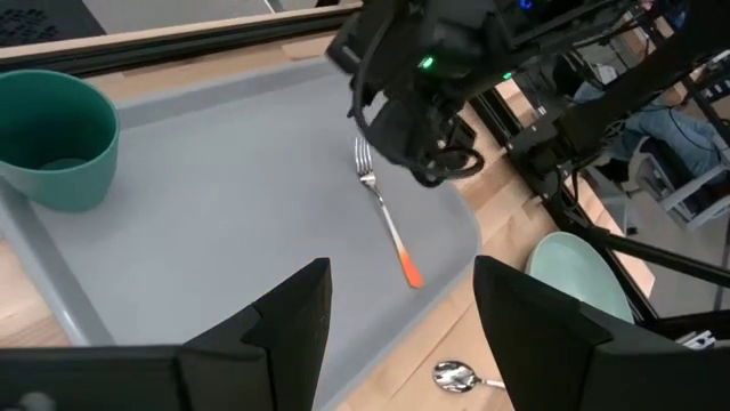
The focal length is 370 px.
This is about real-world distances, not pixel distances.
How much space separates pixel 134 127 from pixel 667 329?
0.85 meters

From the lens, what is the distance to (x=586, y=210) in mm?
745

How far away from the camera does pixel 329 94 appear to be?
52.0cm

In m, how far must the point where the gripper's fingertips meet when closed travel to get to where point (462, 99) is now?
0.25

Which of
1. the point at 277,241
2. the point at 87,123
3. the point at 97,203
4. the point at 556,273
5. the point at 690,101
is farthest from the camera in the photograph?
the point at 690,101

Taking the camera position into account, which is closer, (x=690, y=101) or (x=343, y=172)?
(x=343, y=172)

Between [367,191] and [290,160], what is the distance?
108mm

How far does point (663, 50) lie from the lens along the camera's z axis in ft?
1.44

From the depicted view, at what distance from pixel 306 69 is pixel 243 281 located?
295mm

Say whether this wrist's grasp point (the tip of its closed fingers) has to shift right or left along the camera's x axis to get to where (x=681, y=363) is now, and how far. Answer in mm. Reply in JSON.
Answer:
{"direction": "right", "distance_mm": 27}

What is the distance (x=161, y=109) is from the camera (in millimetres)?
381

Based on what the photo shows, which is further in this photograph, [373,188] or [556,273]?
[556,273]

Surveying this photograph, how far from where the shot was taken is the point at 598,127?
0.56 meters

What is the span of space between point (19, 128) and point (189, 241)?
152mm

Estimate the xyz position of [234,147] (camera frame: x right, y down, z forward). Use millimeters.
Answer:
(-152, -70, 417)

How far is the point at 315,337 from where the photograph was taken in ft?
0.28

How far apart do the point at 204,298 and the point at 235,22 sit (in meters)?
0.35

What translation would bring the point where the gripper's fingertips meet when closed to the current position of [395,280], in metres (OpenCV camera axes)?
(0.023, 0.068, 0.346)

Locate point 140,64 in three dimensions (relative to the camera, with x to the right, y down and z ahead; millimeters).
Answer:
(-248, -158, 399)

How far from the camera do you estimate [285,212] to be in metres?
0.42

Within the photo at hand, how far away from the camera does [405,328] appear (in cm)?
41.8

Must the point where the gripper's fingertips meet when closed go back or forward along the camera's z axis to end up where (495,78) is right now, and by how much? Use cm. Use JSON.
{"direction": "forward", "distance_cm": 17.8}

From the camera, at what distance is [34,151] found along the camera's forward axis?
0.985 ft

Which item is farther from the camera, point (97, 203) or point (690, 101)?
point (690, 101)

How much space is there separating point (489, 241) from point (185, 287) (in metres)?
0.43

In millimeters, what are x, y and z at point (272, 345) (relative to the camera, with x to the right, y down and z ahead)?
(-16, 22, 60)

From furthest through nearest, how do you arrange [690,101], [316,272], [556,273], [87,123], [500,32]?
[690,101] → [556,273] → [87,123] → [500,32] → [316,272]
